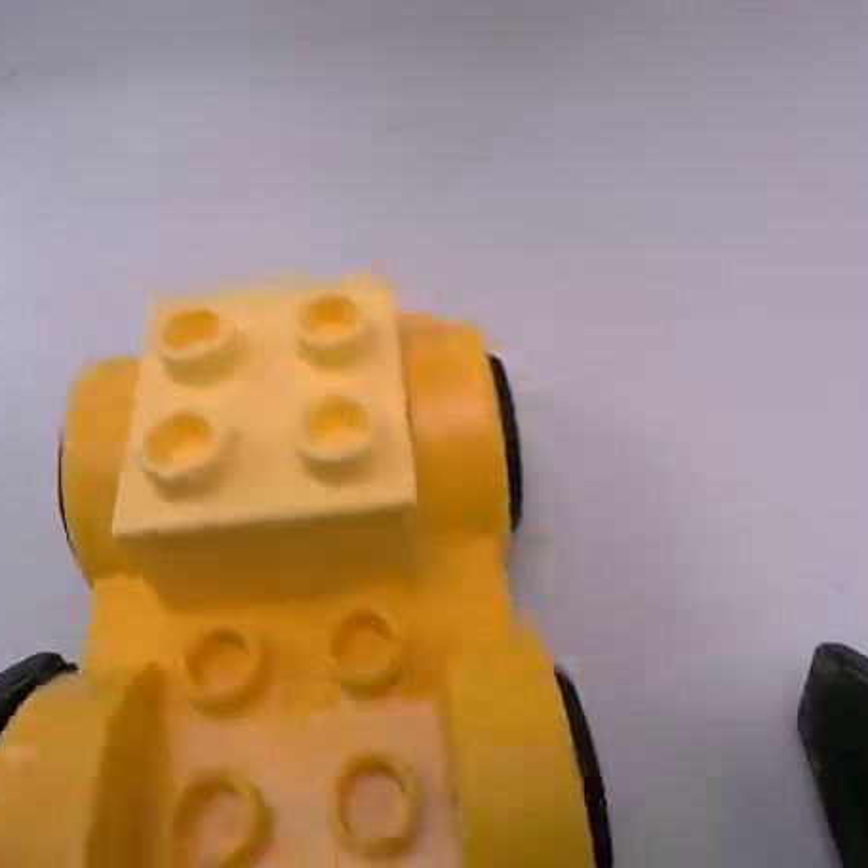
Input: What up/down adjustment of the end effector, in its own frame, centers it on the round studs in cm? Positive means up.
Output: 1.1
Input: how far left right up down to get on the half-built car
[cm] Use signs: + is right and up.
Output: (-1.7, 1.5)
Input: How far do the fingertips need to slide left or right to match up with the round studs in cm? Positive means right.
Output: -0.8
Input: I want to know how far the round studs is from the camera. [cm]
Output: 8.7
